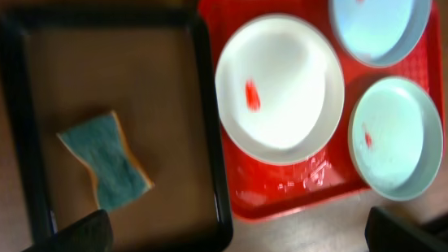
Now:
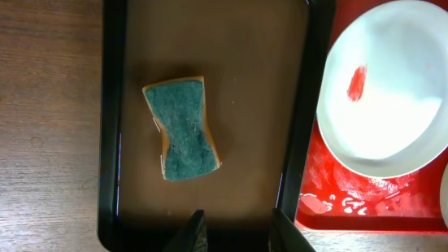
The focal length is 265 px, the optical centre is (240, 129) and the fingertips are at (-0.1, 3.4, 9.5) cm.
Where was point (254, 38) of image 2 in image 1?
[151, 69]
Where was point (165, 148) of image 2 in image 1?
[94, 182]
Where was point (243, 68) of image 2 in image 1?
[149, 96]
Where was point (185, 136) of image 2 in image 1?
[109, 166]
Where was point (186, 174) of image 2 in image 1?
[120, 201]
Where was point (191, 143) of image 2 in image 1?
[117, 171]
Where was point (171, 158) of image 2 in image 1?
[101, 190]
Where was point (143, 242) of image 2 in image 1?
out of view
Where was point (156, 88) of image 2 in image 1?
[70, 131]
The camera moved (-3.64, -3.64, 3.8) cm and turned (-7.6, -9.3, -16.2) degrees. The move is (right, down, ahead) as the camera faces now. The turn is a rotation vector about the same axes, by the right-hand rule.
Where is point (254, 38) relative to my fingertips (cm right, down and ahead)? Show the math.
In image 1: (151, 69)
Lens distortion: small
With the camera's turn undone = (151, 69) rotated by (7.6, 9.3, 16.2) degrees = (219, 17)
Shift in x = 219 − 254 = -35 px
Pixels from centre = 219 − 240 = -21 px
Depth = (focal length × move right − pixels from centre × move ahead) ÷ shift = (265 × (-3.64) − (-21) × 3.8) ÷ (-35) = (-964.6 − (-79.8)) ÷ (-35) = -884.8 ÷ (-35) = 25.3 cm
Right of the camera = (x − centre x) × depth ÷ focal length = (254 − 240) × 25.3 ÷ 265 = 1.3 cm
Down from the camera = (y − centre y) × depth ÷ focal length = (38 − 129) × 25.3 ÷ 265 = -8.7 cm
Offset = (right, down, depth) − fingertips = (1.3, -8.7, 25.3) − (-0.1, 3.4, 9.5) = (1.4, -12.1, 15.8) cm
Between the fingers? no
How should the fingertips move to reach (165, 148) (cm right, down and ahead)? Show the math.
In image 1: (94, 182)
Lens distortion: small
With the camera's turn undone = (94, 182) rotated by (7.6, 9.3, 16.2) degrees = (143, 111)
Shift in y = 111 − 148 = -37 px
Pixels from centre = 111 − 129 = -18 px
Depth = (focal length × move down − pixels from centre × move ahead) ÷ shift = (265 × (-3.64) − (-18) × 3.8) ÷ (-37) = (-964.6 − (-68.4)) ÷ (-37) = -896.2 ÷ (-37) = 24.2 cm
Right of the camera = (x − centre x) × depth ÷ focal length = (165 − 240) × 24.2 ÷ 265 = -6.8 cm
Down from the camera = (y − centre y) × depth ÷ focal length = (148 − 129) × 24.2 ÷ 265 = 1.7 cm
Offset = (right, down, depth) − fingertips = (-6.8, 1.7, 24.2) − (-0.1, 3.4, 9.5) = (-6.7, -1.7, 14.7) cm
Between the fingers? no
